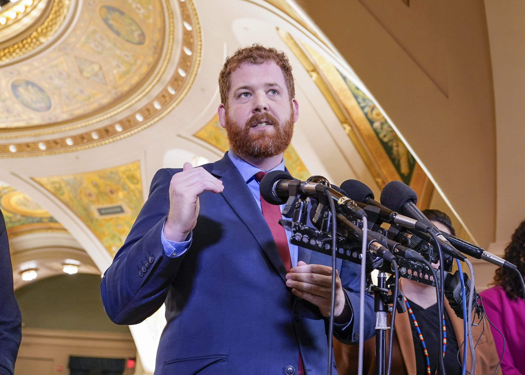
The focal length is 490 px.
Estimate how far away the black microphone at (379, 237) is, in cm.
115.9
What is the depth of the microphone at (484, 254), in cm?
134.0
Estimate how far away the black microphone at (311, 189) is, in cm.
118.8
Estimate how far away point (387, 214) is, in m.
1.37
